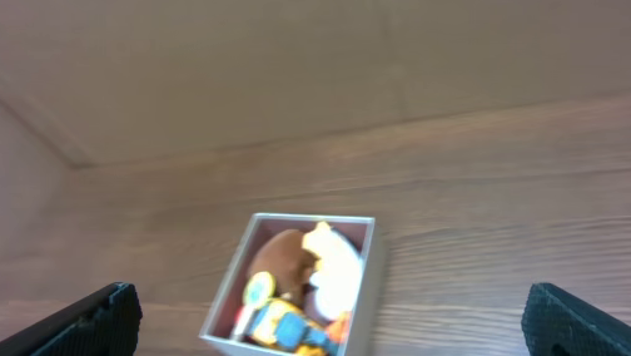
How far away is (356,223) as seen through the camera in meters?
0.576

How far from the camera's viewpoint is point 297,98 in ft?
2.619

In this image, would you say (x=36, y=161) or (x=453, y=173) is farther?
(x=36, y=161)

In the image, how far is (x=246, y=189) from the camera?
827mm

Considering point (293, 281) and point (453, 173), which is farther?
point (453, 173)

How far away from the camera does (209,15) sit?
691 mm

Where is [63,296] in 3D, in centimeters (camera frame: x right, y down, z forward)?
(-48.8, 22.8, 80.4)

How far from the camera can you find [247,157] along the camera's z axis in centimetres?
89.7

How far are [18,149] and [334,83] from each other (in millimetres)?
810

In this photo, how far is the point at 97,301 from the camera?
3.33 inches

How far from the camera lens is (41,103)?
94.2cm

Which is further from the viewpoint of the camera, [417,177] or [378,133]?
[378,133]

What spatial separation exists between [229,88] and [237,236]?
29.2 cm

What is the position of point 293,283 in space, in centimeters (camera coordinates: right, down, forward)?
(-3.0, 14.4, 56.5)

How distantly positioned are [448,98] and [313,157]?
0.931 ft

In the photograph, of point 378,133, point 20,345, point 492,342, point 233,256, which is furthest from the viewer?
point 378,133

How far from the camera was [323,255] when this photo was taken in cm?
57.6

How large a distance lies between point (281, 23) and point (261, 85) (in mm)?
147

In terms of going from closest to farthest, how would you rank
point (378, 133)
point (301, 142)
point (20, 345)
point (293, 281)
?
point (20, 345) → point (293, 281) → point (378, 133) → point (301, 142)

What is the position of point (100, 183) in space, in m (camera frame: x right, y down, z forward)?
(-0.539, 0.013, 1.032)

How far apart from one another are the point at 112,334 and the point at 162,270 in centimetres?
72.5

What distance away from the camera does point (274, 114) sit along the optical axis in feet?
2.762

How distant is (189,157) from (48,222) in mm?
380
